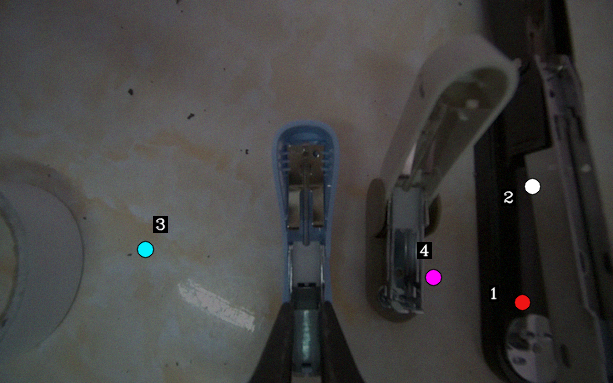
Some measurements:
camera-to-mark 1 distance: 102 mm
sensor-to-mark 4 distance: 116 mm
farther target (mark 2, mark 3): mark 3
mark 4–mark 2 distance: 61 mm
